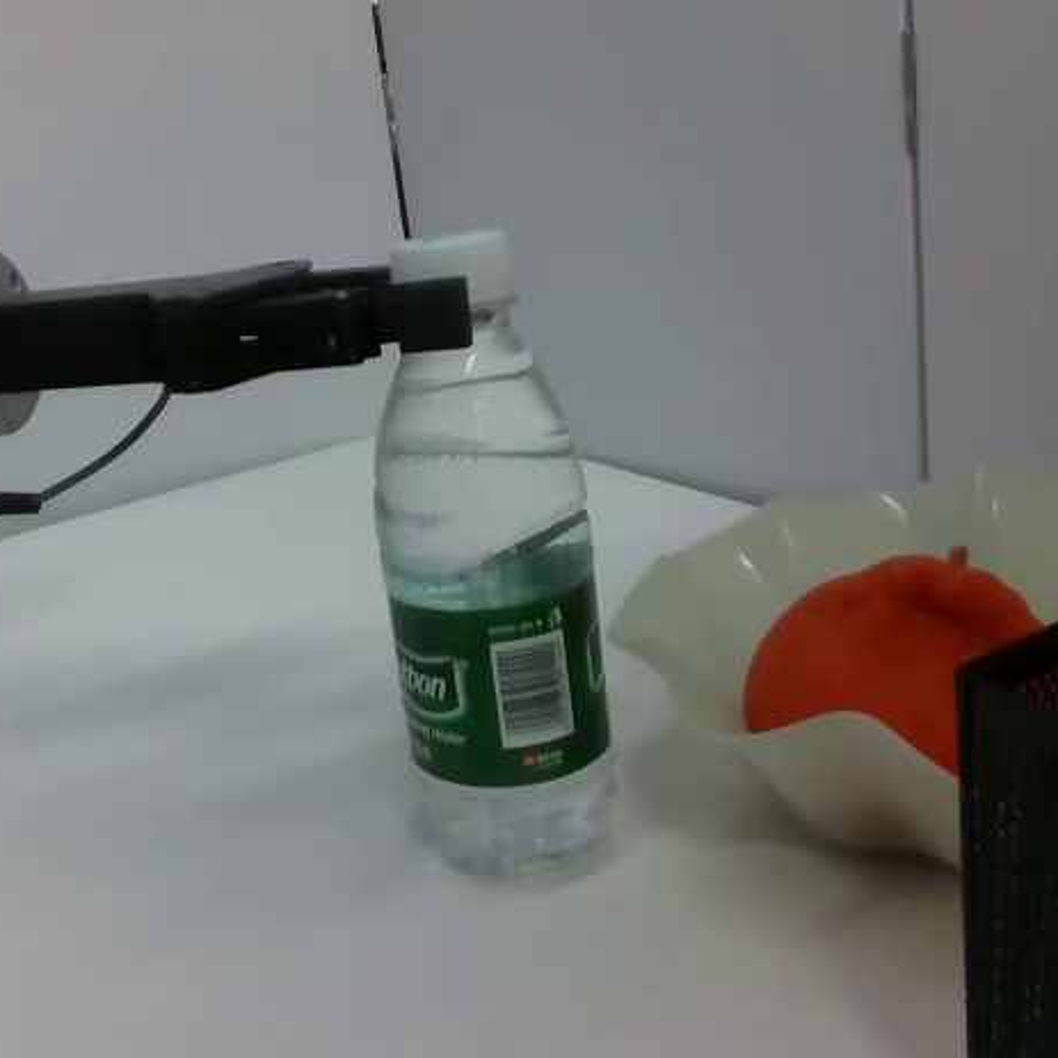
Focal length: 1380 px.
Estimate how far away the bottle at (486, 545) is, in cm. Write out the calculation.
Physical size ≈ 17.5 cm
Edge pixels: (445, 238), (531, 879)
Size in pixels = sqrt((531 - 445)^2 + (879 - 238)^2) = 647 px
Depth = focal length * physical size / size in pixels = 1380 * 17.5 / 647 = 37.3 cm
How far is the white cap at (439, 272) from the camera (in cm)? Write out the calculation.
Physical size ≈ 3.0 cm
Edge pixels: (394, 278), (510, 263)
Size in pixels = sqrt((510 - 394)^2 + (278 - 263)^2) = 117 px
Depth = focal length * physical size / size in pixels = 1380 * 3.0 / 117 = 35.4 cm
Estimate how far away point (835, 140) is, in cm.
57.2
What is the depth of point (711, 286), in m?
0.66
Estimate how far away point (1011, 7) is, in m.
0.49
